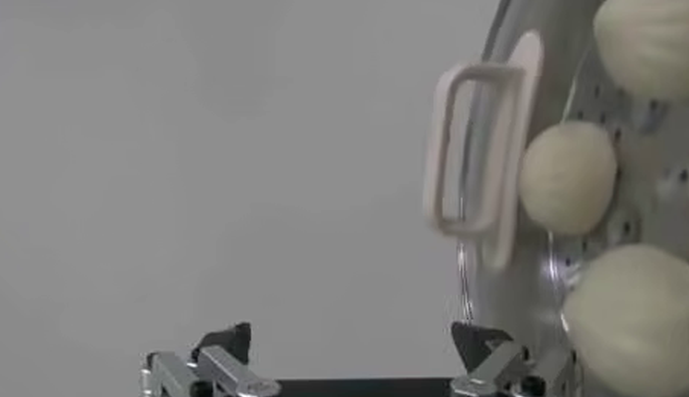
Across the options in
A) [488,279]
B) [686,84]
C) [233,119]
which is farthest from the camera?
[233,119]

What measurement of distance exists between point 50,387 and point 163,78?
0.388 m

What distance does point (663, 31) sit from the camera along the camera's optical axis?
23.9 centimetres

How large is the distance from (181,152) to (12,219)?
0.702 ft

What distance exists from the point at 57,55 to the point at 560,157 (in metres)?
0.520

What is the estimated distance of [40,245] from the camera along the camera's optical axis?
1.836 feet

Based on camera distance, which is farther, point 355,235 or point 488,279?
point 355,235

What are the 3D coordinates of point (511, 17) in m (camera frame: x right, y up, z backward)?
(0.112, 0.121, -0.341)

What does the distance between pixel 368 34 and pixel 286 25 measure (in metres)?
0.089

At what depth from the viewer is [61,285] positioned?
22.18 inches

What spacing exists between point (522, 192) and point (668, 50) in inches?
5.22

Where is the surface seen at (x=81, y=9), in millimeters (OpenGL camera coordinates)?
(-287, 205, -536)

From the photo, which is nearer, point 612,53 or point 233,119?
point 612,53

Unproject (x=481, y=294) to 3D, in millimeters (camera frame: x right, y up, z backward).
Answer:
(97, -69, -358)

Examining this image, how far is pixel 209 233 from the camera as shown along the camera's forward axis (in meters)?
0.562

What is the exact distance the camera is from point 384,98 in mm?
557

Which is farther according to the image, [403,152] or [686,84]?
[403,152]

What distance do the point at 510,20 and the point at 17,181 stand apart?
1.764 ft

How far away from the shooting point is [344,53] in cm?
54.8

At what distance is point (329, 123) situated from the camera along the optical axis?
1.825ft

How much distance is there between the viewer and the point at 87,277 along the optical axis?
1.848 ft

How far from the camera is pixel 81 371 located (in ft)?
1.873

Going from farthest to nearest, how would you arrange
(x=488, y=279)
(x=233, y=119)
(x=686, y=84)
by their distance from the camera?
(x=233, y=119) > (x=488, y=279) > (x=686, y=84)
